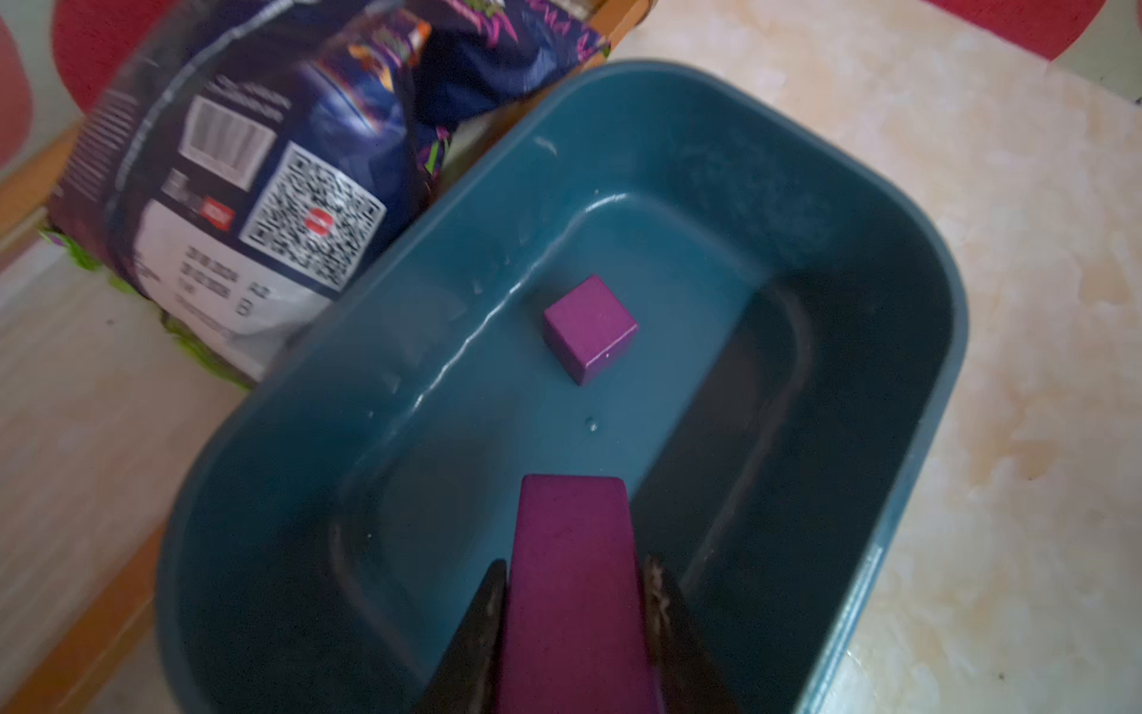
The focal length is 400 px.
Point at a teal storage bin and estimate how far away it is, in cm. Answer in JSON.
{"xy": [865, 279], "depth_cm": 15.7}
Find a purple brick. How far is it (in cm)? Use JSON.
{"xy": [574, 544], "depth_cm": 8.6}
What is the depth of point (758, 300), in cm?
19.5
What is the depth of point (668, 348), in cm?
18.9
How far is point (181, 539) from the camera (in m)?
0.10
